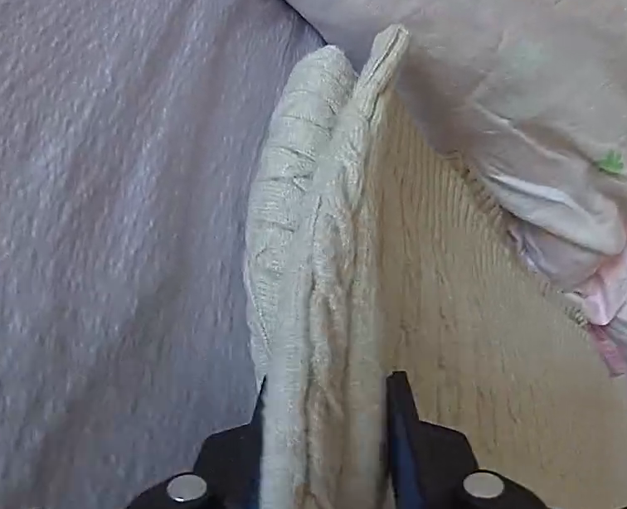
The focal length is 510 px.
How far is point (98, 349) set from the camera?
101 millimetres

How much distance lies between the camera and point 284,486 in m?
0.08

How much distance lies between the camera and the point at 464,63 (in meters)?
0.20

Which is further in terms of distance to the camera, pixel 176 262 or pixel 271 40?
pixel 271 40

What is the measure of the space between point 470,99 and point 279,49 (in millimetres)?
88

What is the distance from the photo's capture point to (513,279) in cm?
26.6

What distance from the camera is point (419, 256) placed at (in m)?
0.19

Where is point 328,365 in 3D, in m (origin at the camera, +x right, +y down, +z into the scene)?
(0.003, 0.022, 0.101)

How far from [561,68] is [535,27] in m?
0.03

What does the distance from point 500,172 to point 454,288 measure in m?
0.09

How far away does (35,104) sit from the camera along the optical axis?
10.4cm

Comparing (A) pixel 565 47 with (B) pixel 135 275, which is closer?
(B) pixel 135 275

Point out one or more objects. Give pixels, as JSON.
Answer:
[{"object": "cream cable-knit sweater", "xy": [473, 321]}]

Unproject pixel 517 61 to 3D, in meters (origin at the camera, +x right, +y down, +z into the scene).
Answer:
(0.086, -0.082, 0.194)

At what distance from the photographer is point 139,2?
5.42 inches

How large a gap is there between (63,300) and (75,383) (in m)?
0.02

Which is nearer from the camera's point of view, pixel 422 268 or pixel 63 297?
pixel 63 297

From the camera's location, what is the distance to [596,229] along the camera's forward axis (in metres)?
0.28
